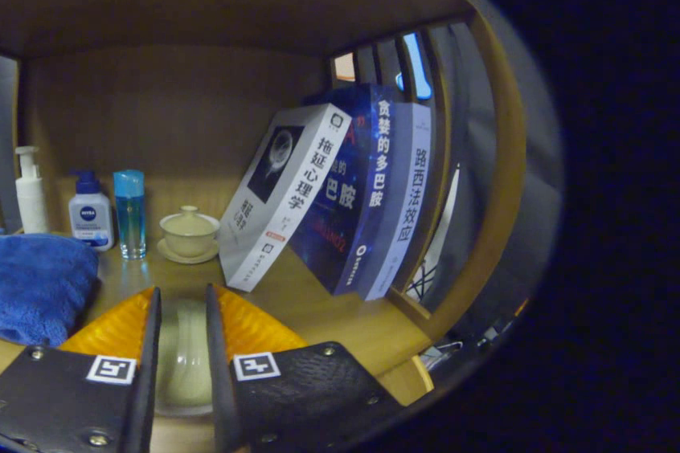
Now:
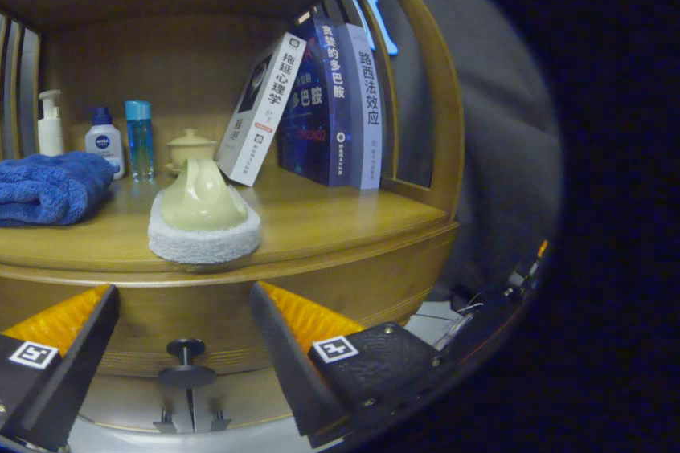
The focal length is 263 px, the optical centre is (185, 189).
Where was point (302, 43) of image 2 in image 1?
[346, 121]
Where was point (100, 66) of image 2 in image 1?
[90, 106]
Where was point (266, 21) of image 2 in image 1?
[297, 56]
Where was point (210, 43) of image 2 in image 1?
[225, 85]
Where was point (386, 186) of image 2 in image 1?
[392, 297]
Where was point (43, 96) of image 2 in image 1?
[21, 152]
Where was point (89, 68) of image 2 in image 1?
[77, 108]
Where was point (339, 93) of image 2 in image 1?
[376, 201]
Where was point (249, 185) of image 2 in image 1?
[248, 291]
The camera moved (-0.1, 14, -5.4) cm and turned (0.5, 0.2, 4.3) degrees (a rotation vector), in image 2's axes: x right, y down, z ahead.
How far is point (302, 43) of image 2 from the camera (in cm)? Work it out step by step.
Match in image 1: (346, 121)
Lens distortion: too large to triangulate
Estimated depth ≈ 28.5 cm
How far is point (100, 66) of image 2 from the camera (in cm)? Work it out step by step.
Match in image 1: (90, 106)
Lens distortion: too large to triangulate
Estimated depth ≈ 44.9 cm
